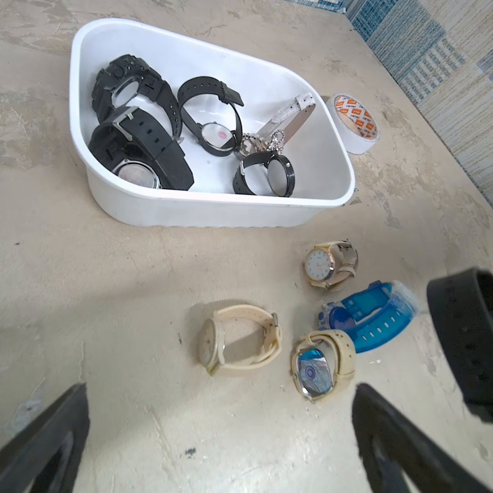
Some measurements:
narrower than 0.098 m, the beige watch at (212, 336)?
yes
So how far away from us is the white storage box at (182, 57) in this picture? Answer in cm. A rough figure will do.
approximately 26 cm
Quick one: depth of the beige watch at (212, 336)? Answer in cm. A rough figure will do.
approximately 19 cm
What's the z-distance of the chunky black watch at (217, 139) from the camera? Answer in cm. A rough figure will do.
approximately 29 cm
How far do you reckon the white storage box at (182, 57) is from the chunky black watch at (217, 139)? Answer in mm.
approximately 77 mm
